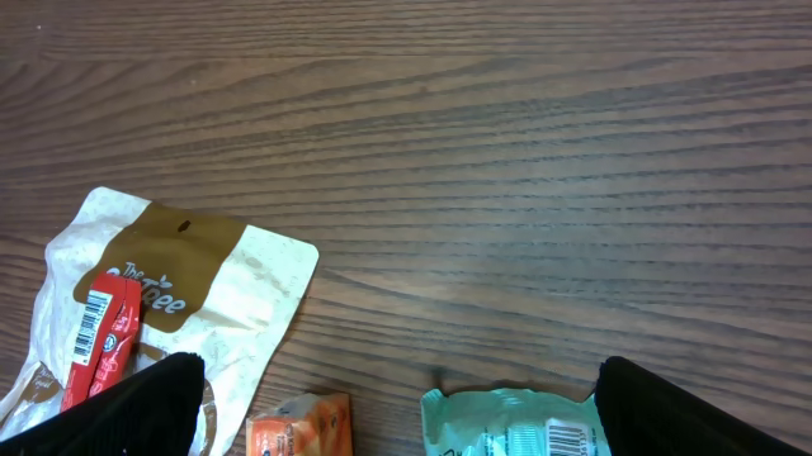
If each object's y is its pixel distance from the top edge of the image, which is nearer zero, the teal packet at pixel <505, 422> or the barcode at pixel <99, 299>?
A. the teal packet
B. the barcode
B. the barcode
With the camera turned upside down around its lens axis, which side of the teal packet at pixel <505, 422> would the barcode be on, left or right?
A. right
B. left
A. right
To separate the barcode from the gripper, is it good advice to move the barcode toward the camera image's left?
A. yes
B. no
A. yes
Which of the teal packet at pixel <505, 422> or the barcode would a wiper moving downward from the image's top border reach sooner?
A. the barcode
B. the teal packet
A. the barcode
